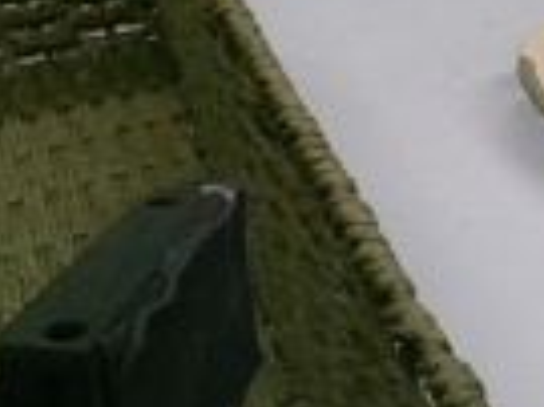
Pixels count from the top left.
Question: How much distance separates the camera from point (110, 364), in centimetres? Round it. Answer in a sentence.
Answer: The distance from the camera to point (110, 364) is 8 centimetres.

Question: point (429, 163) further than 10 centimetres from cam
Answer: yes

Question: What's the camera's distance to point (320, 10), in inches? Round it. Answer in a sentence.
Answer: In camera coordinates, point (320, 10) has a depth of 17 inches.

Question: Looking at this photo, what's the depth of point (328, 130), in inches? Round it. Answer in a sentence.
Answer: The distance from the camera to point (328, 130) is 14 inches.

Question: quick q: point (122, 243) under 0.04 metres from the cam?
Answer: no

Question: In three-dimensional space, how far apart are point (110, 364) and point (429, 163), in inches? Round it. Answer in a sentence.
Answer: The straight-line distance between point (110, 364) and point (429, 163) is 11 inches.

